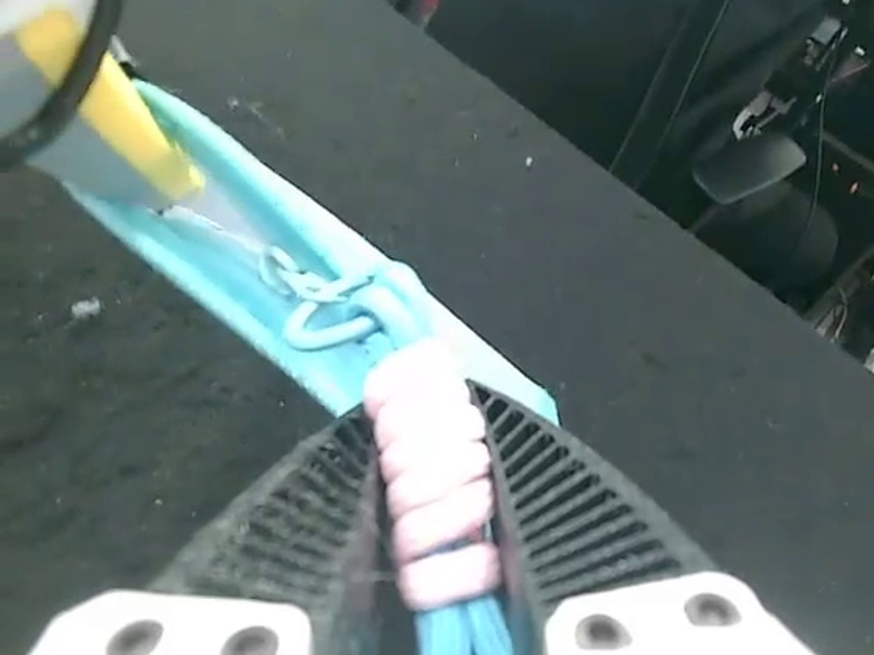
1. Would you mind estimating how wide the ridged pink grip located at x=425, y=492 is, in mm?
17 millimeters
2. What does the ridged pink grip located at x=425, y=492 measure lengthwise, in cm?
4.0 centimeters
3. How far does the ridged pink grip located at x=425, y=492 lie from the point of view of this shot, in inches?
4.3 inches
